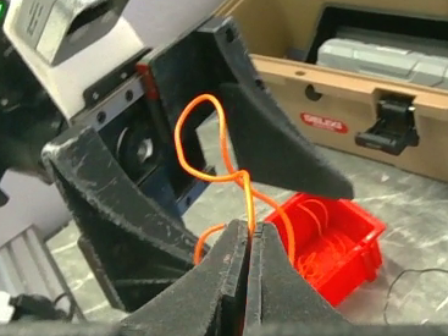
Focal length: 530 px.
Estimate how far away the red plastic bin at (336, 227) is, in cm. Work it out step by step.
True size ≈ 13.7 cm
Edges: (291, 198), (372, 279)
Apparent size = √((372 − 291)² + (279 − 198)²) = 115 px
Distance from the camera = focal length × true size / apparent size = 530 × 13.7 / 115 = 63.1 cm
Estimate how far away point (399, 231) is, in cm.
67.6
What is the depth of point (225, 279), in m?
0.098
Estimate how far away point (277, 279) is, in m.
0.098
